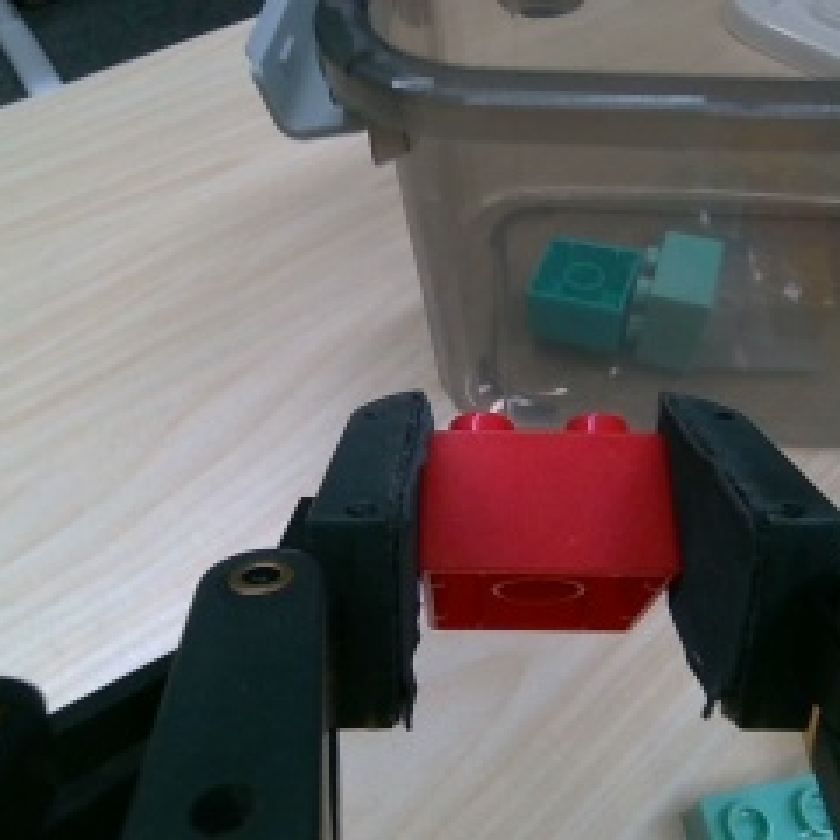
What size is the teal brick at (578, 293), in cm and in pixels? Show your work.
True size ≈ 2.5 cm
Endpoints: (531, 284), (631, 304)
Size in the image = √((631 - 531)² + (304 - 284)²) = 102 px
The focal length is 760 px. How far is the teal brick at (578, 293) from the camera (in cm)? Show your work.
Depth = focal length · true size / size in the image = 760 · 2.5 / 102 = 18.6 cm
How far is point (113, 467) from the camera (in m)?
0.24
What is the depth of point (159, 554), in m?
0.22
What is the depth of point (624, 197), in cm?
15.6
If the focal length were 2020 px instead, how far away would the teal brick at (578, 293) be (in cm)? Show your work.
Depth = focal length · true size / size in the image = 2020 · 2.5 / 102 = 49.5 cm
